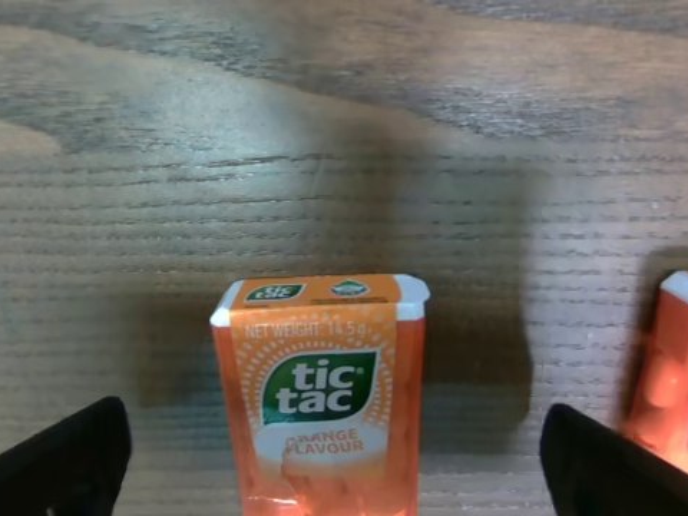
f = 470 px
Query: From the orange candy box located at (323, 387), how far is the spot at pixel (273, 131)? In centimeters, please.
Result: about 4.7 centimeters
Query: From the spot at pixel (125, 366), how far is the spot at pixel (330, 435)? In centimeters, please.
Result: about 4.6 centimeters
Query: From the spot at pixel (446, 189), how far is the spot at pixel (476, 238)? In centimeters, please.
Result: about 1.1 centimeters
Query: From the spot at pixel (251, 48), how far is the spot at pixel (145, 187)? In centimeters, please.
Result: about 3.1 centimeters
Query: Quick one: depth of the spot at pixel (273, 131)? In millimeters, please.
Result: about 83 millimeters
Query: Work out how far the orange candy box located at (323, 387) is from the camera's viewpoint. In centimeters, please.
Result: about 8.5 centimeters
